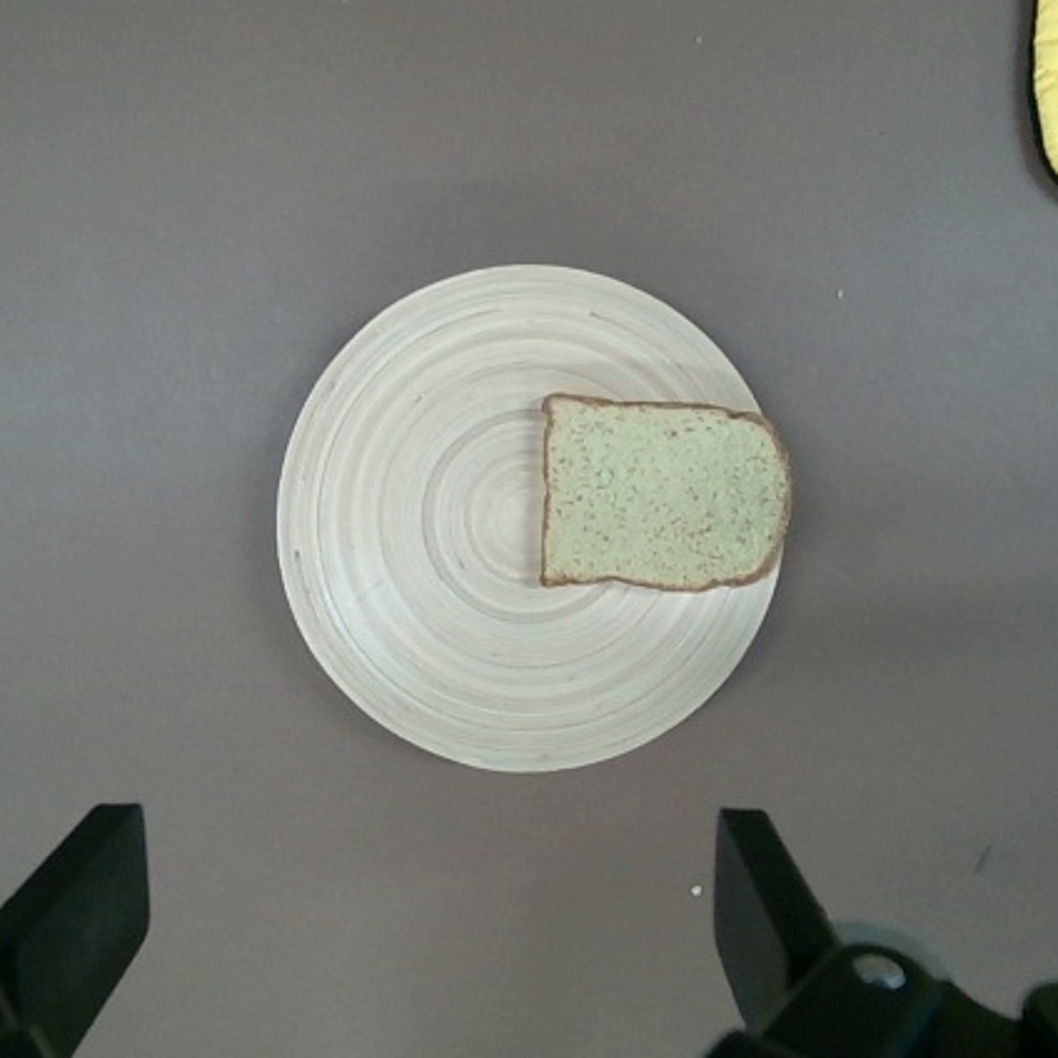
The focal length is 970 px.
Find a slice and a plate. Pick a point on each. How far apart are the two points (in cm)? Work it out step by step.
Slice: pixel (669, 495), depth ≈ 56.7 cm
Plate: pixel (415, 477), depth ≈ 59.7 cm
Offset across the image ≈ 15.2 cm
Depth offset = 59.7 − 56.7 = 3.0 cm
Straight-line distance = √(offset across the image² + depth offset²) = √(15.2² + 3.0²) = 15.5 cm
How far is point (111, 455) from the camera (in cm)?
61.3
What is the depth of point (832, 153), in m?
0.60
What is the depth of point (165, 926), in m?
0.63
